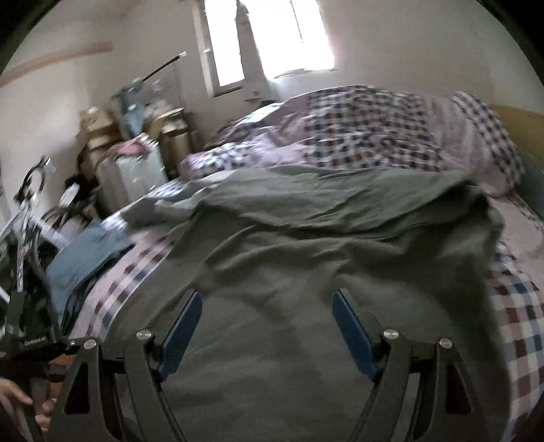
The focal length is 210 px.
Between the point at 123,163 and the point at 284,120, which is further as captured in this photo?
the point at 123,163

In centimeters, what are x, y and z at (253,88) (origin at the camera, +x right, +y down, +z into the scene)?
(-9.5, -93.6, 108.3)

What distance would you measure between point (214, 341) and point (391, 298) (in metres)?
0.179

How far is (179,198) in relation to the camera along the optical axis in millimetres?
458

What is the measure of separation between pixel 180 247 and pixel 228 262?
4.19 inches

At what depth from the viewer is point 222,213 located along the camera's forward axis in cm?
33.4

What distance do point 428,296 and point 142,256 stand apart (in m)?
0.444

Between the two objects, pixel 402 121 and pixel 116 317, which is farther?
pixel 402 121

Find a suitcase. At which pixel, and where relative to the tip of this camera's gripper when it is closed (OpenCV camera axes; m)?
[136,163], offset (-0.865, -0.509, 0.981)

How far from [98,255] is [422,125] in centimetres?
118.6

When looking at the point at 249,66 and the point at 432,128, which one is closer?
the point at 432,128

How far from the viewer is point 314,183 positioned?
41.5cm

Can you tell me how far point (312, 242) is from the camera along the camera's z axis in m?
0.249

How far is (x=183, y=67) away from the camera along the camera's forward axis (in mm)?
1221

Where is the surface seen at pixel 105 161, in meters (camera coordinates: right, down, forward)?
(-1.056, -0.481, 0.983)

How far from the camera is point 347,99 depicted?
724 mm

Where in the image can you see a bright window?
(272, 34)

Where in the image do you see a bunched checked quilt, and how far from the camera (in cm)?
(374, 129), 69.6 cm

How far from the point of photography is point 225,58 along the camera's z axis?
119.1cm

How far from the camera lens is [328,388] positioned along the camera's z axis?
0.126m
